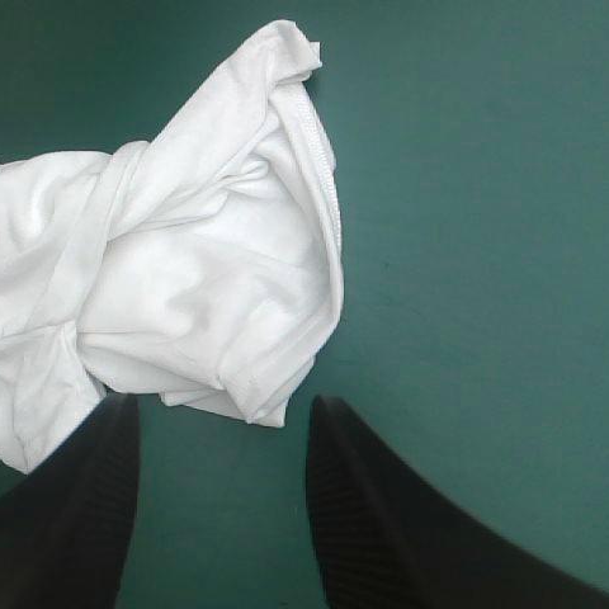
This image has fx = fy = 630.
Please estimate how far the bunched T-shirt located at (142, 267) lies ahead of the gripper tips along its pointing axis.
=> It's 8.6 inches.
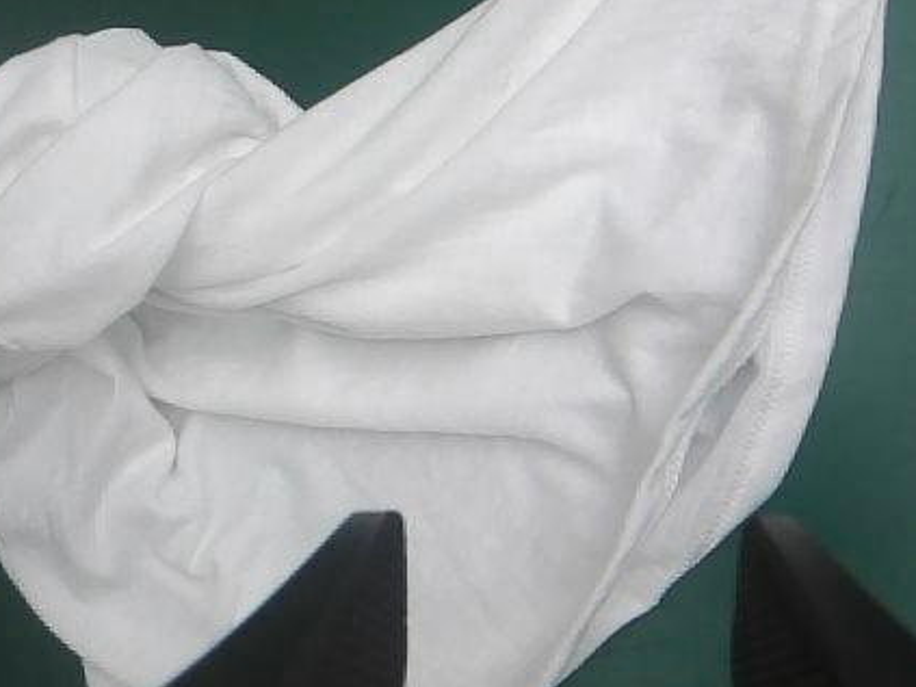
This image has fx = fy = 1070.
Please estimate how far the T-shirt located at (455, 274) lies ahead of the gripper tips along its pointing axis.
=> It's 6.8 inches.
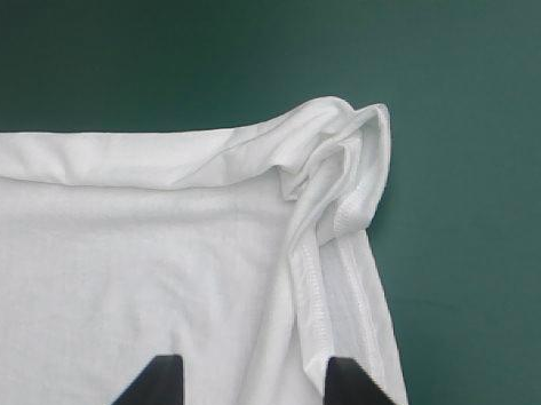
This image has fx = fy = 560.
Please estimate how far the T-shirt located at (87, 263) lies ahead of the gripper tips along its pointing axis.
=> It's 9.8 inches.
